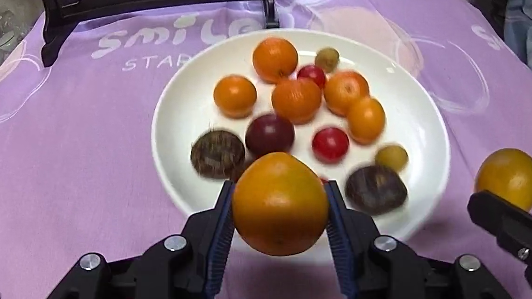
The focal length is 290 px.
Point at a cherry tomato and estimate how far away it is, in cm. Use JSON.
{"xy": [331, 143], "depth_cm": 22.0}
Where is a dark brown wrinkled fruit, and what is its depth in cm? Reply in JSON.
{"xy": [375, 189], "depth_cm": 19.3}
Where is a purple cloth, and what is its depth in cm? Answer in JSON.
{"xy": [48, 177], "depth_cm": 20.5}
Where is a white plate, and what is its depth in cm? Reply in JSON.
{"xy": [185, 113], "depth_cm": 25.3}
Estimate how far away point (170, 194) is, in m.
0.176
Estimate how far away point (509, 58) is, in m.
0.370
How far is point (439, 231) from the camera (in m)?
0.200
